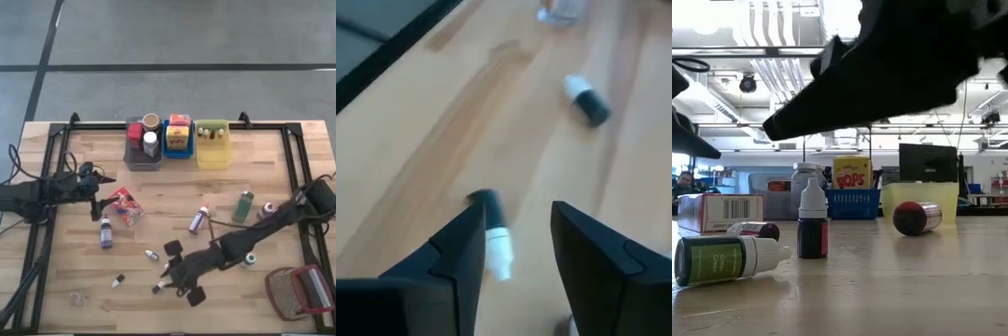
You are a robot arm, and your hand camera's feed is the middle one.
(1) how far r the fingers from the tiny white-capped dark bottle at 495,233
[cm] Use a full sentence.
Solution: The distance from the fingertips to the tiny white-capped dark bottle at 495,233 is 5.0 centimetres.
